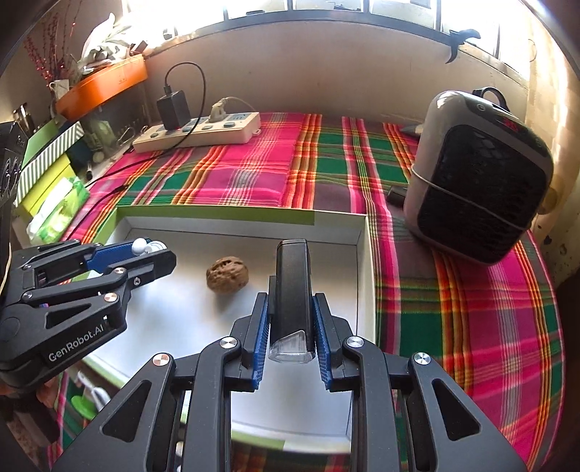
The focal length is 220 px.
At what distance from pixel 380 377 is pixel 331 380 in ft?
0.053

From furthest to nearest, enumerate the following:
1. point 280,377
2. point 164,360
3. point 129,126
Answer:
point 129,126 > point 280,377 > point 164,360

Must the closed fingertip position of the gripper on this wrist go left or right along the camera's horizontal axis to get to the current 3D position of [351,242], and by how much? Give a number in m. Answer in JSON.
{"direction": "right", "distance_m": 0.048}

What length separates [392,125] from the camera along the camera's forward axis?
33.2cm

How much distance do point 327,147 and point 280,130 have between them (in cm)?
9.3

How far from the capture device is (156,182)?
10.30 inches

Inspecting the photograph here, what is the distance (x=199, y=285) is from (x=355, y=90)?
41.0 cm

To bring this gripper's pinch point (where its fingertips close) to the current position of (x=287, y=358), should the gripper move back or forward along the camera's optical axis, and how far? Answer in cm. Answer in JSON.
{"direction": "back", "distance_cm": 3.9}

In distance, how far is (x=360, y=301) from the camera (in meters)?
0.139

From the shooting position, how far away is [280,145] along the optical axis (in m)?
0.290

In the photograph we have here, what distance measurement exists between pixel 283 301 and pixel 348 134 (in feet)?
0.976

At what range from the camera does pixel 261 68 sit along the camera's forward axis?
0.339m

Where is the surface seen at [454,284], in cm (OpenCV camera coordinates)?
(13.9, 3.4, 14.6)

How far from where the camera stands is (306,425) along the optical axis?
99 millimetres

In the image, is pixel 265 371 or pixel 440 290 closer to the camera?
pixel 265 371

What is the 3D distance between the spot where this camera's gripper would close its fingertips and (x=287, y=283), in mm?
26

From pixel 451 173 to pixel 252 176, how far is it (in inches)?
7.77

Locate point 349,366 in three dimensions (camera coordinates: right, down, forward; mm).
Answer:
(21, 43, 68)

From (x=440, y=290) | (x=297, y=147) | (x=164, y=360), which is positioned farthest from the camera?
(x=297, y=147)

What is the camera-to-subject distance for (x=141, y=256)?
12.0 cm

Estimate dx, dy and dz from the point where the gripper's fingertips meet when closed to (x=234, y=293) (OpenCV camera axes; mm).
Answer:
(-40, -1, 26)

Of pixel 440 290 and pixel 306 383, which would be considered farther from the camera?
pixel 440 290

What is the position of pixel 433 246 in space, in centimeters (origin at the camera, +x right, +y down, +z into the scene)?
(12.8, 0.2, 16.7)

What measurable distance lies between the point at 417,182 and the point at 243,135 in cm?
24.5

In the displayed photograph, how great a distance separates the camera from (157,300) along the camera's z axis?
0.154 metres

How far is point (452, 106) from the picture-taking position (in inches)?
3.59

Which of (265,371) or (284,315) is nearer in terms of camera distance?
(284,315)
